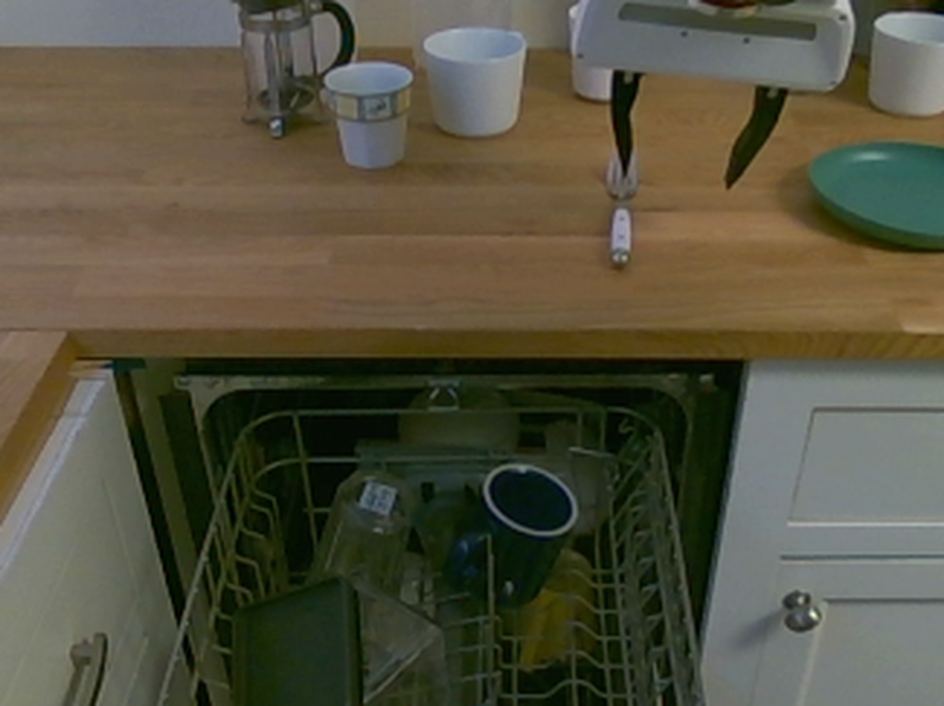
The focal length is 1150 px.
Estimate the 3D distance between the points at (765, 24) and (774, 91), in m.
0.057
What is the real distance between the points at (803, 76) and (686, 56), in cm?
8.6
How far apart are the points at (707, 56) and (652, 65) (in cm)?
4.0
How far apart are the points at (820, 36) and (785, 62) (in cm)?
2.9
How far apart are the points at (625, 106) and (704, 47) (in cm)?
7.5
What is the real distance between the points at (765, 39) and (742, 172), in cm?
11.8
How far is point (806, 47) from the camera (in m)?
0.821
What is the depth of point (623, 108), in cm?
87.7
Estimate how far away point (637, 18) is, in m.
0.817
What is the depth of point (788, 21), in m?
0.810
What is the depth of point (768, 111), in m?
0.869
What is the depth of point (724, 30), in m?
0.817
